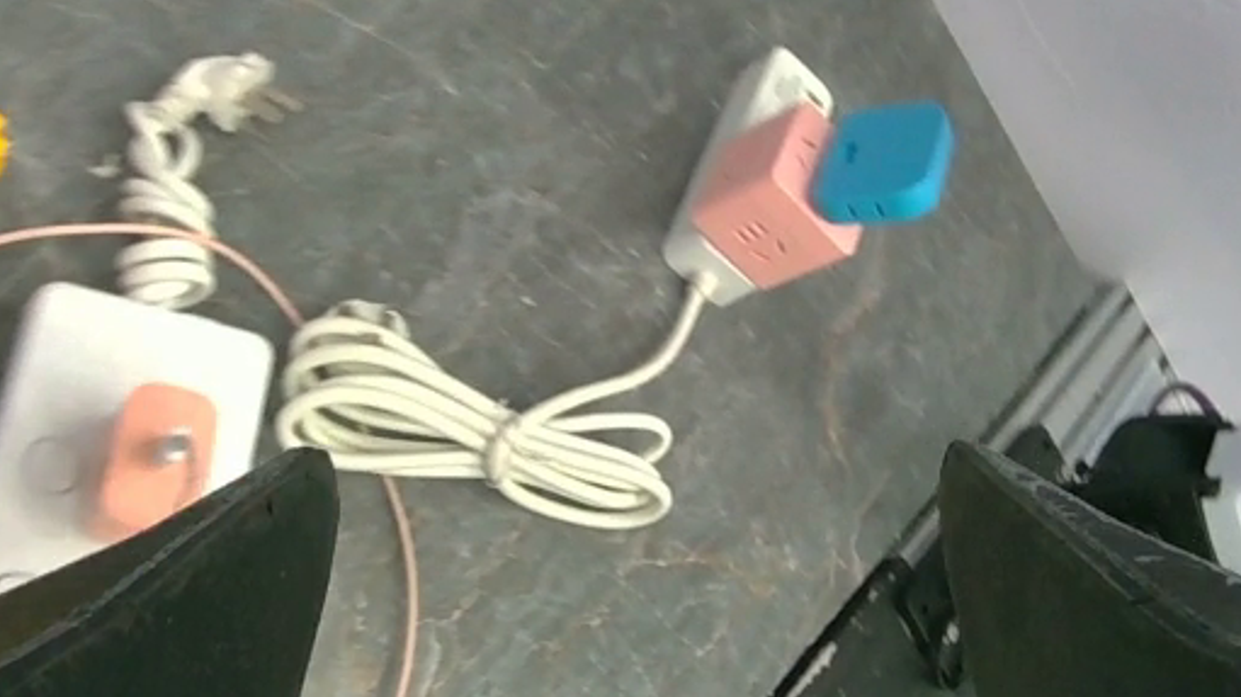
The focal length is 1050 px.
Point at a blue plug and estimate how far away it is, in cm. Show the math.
Location: (882, 171)
Endpoints: (822, 163), (948, 163)
Apparent size = 948 - 822 = 126 px
Real size: about 5.9 cm
Distance from the camera = focal length * real size / apparent size = 1050 * 5.9 / 126 = 49.2 cm
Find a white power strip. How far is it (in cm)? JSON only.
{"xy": [103, 346], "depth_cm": 34.6}
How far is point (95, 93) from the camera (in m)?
0.40
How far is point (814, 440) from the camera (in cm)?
58.0
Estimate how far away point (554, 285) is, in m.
0.50
